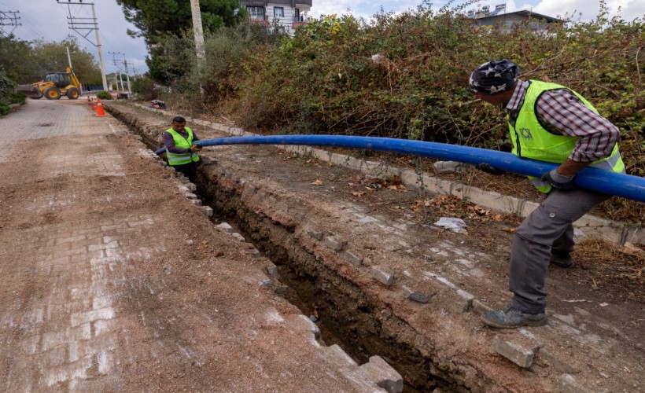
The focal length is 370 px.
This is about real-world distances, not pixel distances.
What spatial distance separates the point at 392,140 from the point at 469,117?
2464 mm

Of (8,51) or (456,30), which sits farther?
(8,51)

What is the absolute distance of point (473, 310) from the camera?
9.05 ft

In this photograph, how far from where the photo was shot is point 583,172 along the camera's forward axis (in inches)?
88.5

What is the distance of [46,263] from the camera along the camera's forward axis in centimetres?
345

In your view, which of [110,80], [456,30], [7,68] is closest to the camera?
[456,30]

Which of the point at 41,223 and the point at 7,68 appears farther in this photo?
the point at 7,68

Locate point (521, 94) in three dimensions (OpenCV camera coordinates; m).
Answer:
(1.25, -0.64, 2.35)

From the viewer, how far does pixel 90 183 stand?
5.89 metres

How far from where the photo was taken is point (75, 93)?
33.0 m

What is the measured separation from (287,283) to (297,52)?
5.94 m

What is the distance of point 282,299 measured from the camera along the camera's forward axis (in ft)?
9.87

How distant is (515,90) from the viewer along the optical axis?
237 cm

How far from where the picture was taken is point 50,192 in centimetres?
545

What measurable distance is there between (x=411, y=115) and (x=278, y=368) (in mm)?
4486

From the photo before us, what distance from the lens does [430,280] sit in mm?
3139

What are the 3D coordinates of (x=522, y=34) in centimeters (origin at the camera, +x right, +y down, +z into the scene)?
(337, -272, 625)

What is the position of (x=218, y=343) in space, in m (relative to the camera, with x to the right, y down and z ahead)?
(-0.69, 0.97, 2.45)

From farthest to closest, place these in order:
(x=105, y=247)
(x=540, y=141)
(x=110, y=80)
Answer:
(x=110, y=80)
(x=105, y=247)
(x=540, y=141)

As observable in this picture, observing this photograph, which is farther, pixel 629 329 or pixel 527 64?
pixel 527 64

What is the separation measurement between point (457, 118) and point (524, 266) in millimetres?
3233

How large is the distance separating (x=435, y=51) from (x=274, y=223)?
4032 millimetres

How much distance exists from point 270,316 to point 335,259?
1214mm
